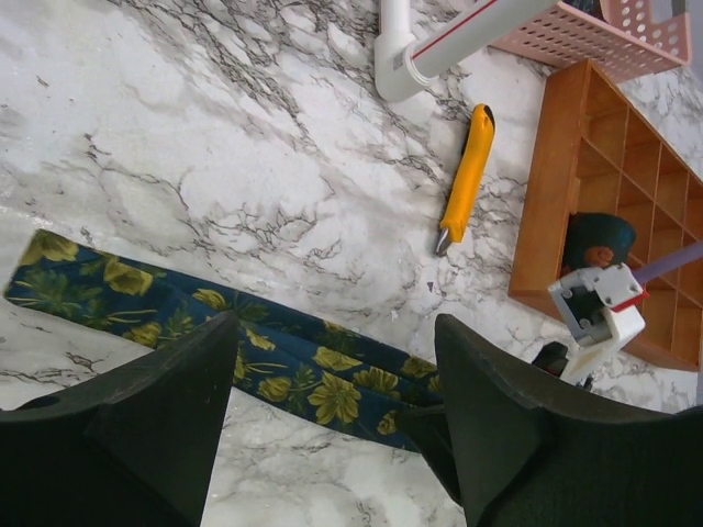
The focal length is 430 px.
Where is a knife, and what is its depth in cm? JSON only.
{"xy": [467, 176], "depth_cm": 37.4}
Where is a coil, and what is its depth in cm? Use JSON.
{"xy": [599, 236], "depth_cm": 38.0}
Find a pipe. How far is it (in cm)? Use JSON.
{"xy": [395, 66], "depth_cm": 31.3}
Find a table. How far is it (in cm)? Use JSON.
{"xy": [165, 110], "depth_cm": 25.8}
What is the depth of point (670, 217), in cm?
52.8
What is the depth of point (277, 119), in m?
0.299
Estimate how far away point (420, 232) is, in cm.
36.6
